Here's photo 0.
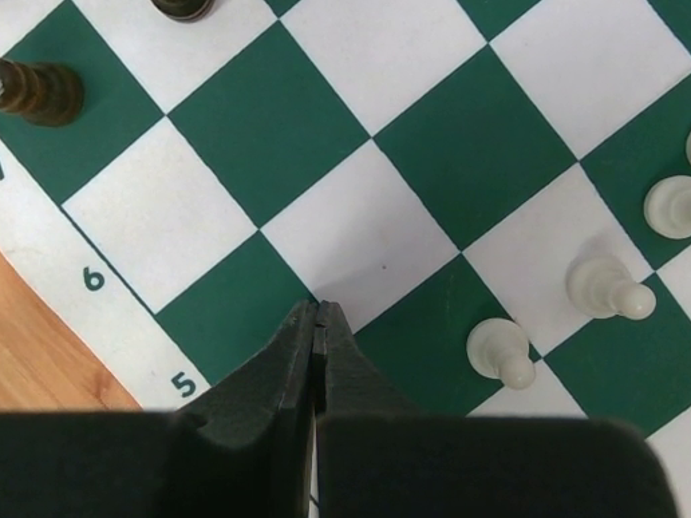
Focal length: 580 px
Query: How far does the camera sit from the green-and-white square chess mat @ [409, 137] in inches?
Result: 5.6 inches
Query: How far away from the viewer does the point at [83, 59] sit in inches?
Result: 5.5 inches
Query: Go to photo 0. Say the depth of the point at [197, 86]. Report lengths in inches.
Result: 5.5 inches
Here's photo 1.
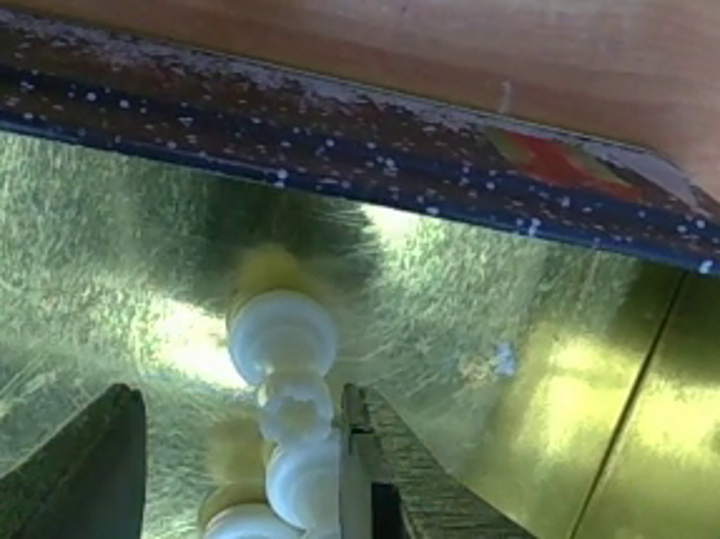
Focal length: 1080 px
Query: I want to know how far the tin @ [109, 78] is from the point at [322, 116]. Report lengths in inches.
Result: 1.2 inches
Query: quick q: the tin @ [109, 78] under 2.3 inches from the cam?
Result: no
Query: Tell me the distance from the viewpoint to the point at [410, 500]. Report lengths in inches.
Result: 3.9 inches
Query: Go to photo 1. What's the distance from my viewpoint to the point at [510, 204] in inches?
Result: 5.1 inches
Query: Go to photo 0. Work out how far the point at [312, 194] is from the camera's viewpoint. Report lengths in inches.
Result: 5.7 inches
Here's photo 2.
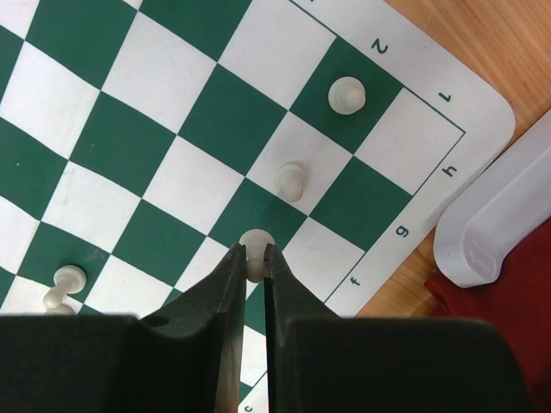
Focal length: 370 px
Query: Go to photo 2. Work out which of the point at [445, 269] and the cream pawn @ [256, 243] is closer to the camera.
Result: the cream pawn @ [256, 243]
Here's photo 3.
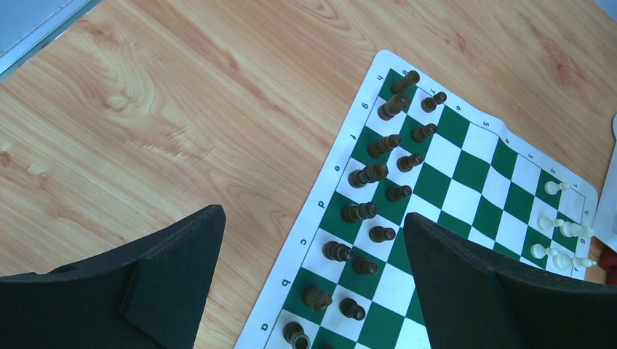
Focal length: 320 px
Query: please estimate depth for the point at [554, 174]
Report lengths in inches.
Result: 14.8 inches
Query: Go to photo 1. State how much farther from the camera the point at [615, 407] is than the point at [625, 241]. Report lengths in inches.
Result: 2.8 inches
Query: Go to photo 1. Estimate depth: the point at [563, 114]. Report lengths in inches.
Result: 7.0 inches
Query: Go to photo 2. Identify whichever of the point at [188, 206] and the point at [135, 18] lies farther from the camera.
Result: the point at [188, 206]
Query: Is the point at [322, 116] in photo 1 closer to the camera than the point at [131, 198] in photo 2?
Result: yes
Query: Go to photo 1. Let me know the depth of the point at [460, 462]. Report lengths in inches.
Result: 7.8 inches
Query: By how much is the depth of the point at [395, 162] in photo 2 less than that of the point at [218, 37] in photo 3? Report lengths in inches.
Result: 4.3 inches
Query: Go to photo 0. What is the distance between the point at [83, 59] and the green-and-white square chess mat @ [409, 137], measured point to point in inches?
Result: 3.3 inches
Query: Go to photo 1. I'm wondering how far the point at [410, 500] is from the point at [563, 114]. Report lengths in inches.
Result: 3.8 inches
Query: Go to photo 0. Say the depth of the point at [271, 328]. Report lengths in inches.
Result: 6.0 inches
